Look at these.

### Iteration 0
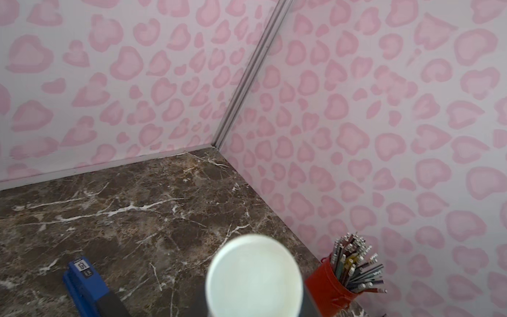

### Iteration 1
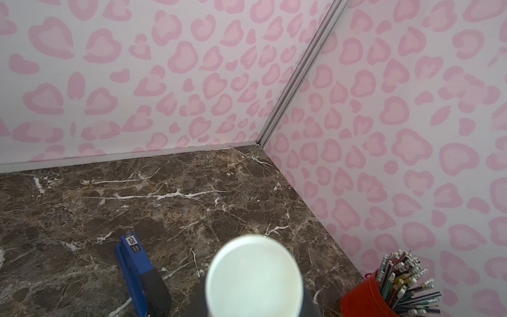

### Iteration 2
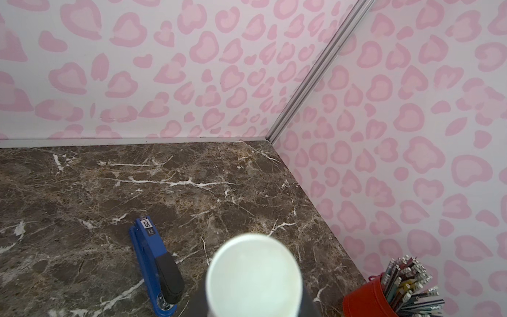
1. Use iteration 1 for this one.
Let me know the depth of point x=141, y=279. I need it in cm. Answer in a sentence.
The range from the camera to point x=141, y=279 is 38.1cm.
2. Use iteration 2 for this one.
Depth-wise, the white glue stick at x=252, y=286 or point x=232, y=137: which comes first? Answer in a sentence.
Of the white glue stick at x=252, y=286 and point x=232, y=137, nearest the camera position is the white glue stick at x=252, y=286.
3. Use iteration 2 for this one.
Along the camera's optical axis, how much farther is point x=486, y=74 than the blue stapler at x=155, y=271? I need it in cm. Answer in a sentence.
The extra depth of point x=486, y=74 over the blue stapler at x=155, y=271 is 14.6cm.
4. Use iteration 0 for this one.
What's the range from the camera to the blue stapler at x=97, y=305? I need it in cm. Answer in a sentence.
The estimated depth of the blue stapler at x=97, y=305 from the camera is 35.6cm.
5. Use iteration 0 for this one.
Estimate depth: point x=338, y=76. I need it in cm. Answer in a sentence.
The camera sees point x=338, y=76 at a depth of 68.5cm.
